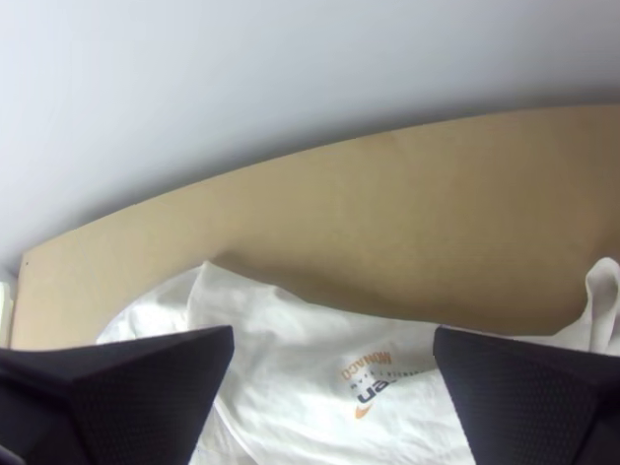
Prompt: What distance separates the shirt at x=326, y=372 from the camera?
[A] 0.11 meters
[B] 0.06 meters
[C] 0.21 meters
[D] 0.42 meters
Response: C

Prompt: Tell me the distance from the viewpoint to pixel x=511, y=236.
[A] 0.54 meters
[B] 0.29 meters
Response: B

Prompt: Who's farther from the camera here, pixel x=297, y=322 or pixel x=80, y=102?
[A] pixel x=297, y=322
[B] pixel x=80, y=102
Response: B

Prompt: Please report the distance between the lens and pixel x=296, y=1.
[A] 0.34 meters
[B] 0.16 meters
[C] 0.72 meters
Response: A

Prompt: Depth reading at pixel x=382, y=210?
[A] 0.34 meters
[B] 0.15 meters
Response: A

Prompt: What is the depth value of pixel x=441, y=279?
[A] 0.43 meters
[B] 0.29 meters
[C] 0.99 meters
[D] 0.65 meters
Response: B

